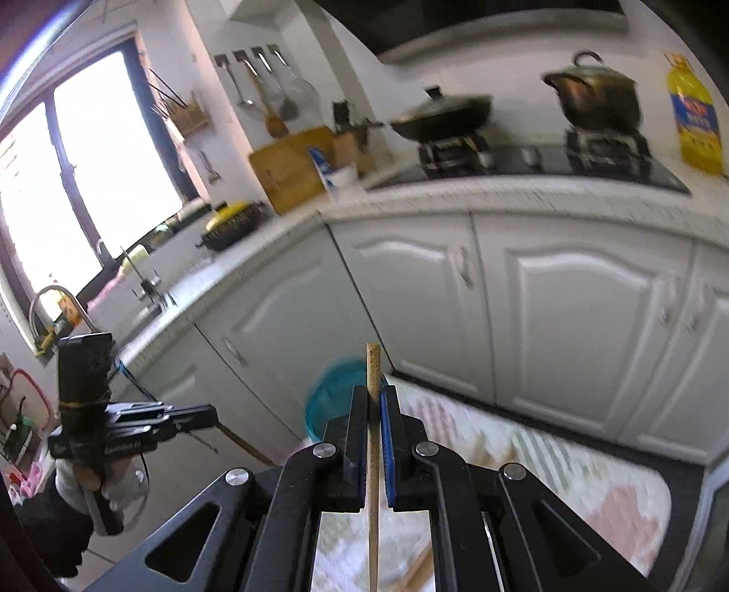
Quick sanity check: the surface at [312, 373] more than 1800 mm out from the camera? No.
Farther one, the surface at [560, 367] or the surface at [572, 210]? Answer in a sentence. In this photo, of the surface at [560, 367] and the surface at [572, 210], the more distant one is the surface at [560, 367].
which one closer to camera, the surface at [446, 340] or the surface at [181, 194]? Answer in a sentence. Measured from the camera, the closer of the surface at [446, 340] and the surface at [181, 194] is the surface at [446, 340].
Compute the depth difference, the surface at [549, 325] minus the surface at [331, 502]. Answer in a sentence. The additional distance from the camera to the surface at [549, 325], beyond the surface at [331, 502], is 459 mm.
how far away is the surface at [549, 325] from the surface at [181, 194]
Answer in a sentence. The segment joining the surface at [181, 194] and the surface at [549, 325] has a length of 1439 mm.
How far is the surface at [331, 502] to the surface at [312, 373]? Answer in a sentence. The direct distance between the surface at [331, 502] and the surface at [312, 373] works out to 847 mm.
